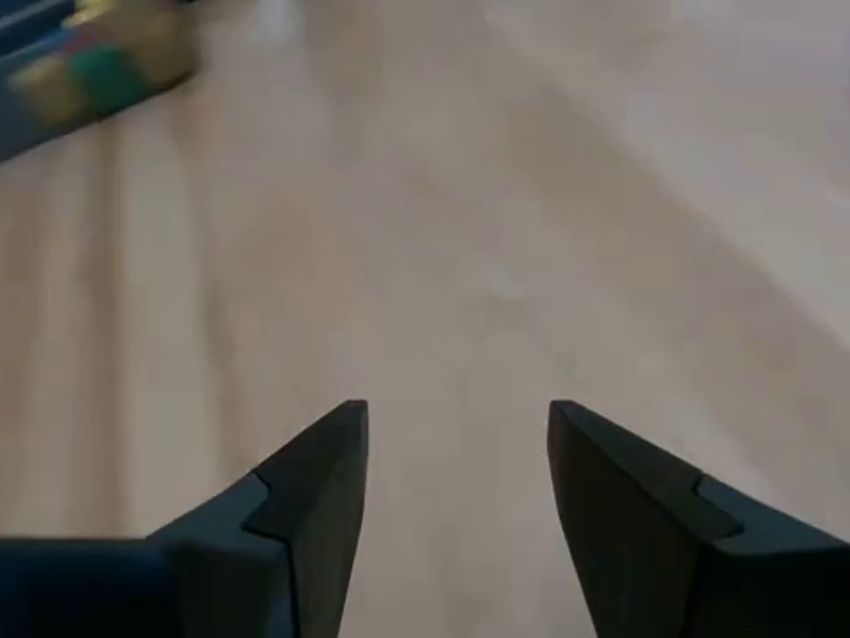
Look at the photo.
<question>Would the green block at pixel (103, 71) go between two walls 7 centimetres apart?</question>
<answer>Yes</answer>
